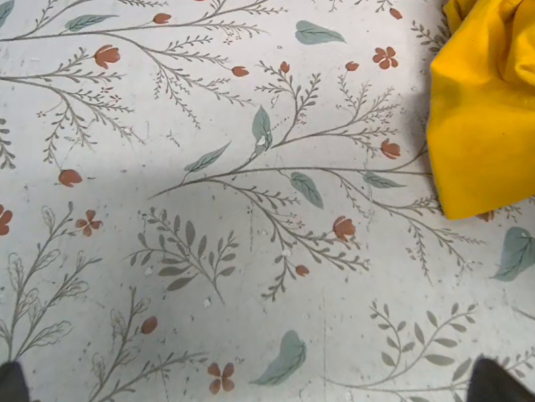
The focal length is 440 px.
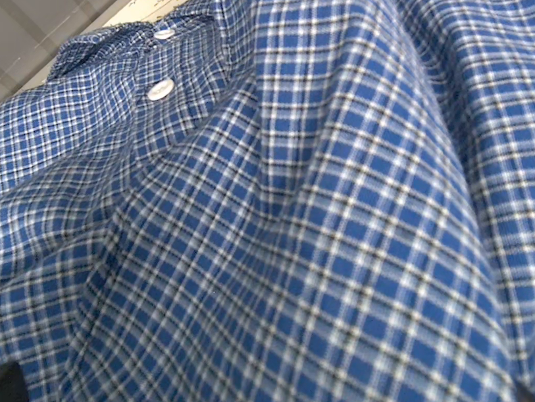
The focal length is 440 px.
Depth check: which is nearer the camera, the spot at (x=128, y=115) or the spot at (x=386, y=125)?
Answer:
spot at (x=386, y=125)
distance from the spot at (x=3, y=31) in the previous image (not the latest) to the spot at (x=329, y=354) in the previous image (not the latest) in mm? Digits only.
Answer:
249
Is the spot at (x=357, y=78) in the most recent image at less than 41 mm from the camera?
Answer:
no
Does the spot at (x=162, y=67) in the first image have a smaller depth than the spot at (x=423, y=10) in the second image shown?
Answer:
no
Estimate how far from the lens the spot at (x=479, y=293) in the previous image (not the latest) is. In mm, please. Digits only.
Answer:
231
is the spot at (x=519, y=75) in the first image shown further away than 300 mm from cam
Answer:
no
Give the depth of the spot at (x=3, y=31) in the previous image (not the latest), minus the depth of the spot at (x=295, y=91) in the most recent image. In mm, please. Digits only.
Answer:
151
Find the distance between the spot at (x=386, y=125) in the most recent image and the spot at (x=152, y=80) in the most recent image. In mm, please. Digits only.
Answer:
153
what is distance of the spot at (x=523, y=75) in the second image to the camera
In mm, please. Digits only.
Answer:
98
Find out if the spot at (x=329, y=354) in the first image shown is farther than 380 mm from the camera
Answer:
no
